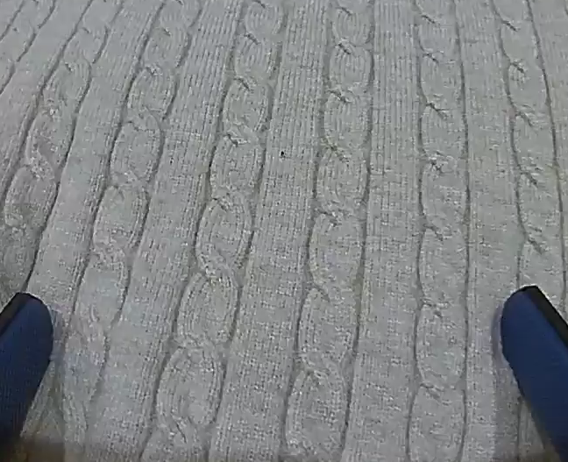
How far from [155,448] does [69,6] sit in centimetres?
13.9

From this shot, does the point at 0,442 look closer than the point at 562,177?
Yes

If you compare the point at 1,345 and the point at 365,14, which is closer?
the point at 1,345

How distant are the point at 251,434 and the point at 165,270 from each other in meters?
0.041

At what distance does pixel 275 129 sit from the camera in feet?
0.444

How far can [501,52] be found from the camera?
0.146 meters

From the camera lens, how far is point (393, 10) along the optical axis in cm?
15.4

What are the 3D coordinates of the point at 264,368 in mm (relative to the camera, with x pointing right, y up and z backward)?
(-4, -29, -110)

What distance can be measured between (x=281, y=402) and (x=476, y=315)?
0.151 feet

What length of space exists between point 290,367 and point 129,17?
0.116 metres

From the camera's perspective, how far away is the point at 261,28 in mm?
152

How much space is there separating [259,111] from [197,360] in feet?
0.215

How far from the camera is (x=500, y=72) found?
142 mm

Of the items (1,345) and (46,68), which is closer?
(1,345)

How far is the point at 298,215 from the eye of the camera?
125 mm

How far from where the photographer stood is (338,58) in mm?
145

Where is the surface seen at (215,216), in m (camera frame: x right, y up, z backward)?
(-0.016, 0.003, -0.125)

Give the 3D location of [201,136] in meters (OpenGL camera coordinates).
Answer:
(-0.021, 0.024, -0.135)

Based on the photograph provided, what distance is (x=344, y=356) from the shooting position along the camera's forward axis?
0.364 feet

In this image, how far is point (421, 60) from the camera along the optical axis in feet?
0.474

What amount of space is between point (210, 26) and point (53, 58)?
0.162 ft
